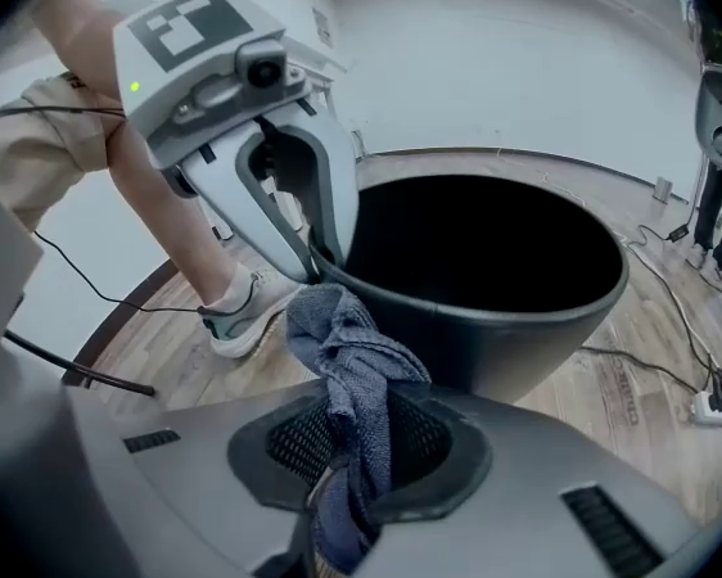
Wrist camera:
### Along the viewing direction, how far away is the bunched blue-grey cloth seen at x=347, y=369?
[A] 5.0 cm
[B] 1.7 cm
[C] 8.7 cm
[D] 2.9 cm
C

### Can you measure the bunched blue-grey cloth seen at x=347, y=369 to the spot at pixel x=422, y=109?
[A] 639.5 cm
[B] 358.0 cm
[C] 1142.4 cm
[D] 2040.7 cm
B

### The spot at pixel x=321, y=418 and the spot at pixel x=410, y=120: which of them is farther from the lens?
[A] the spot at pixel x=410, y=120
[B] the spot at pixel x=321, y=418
A

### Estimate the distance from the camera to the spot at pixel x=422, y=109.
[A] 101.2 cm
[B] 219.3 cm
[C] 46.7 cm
B

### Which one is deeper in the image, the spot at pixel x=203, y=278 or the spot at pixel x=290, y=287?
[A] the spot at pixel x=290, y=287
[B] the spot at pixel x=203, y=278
A

